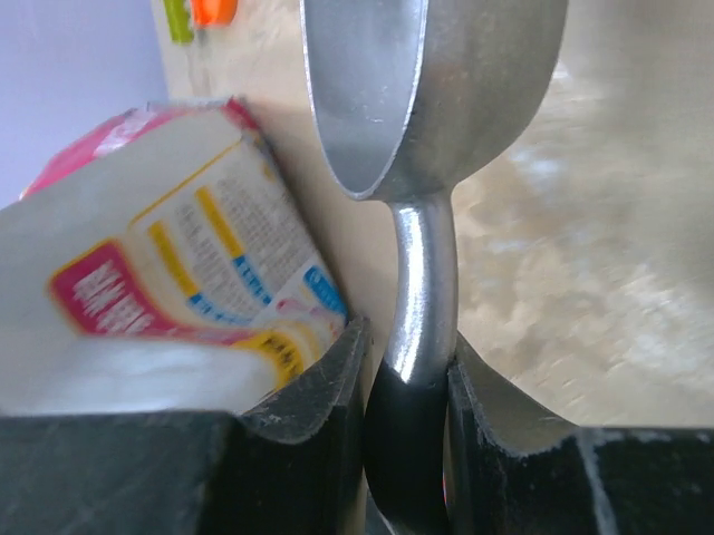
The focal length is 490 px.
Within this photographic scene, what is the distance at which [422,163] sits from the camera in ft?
0.309

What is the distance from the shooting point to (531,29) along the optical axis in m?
0.092

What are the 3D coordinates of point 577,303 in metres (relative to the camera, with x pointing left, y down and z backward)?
(-0.079, 0.013, -0.166)

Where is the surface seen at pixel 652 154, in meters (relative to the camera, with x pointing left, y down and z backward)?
(-0.085, -0.033, -0.131)

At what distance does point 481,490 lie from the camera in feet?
0.216

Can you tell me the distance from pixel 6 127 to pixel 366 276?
0.550 metres

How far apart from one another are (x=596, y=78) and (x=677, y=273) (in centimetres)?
6.4

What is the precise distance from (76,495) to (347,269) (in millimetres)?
273

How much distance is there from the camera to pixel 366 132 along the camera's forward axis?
0.452 ft

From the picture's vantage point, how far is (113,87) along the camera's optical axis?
2.146 ft

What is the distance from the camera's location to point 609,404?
0.538 ft

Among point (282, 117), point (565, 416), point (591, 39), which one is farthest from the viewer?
point (282, 117)

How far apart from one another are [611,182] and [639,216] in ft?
0.045

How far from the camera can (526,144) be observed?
16.8 cm

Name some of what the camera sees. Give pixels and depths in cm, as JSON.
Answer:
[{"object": "handle", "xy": [423, 301], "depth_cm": 10.2}]

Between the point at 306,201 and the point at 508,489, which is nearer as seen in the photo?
the point at 508,489

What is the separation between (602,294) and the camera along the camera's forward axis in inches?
6.14

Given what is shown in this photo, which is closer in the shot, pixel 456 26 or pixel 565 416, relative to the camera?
pixel 456 26
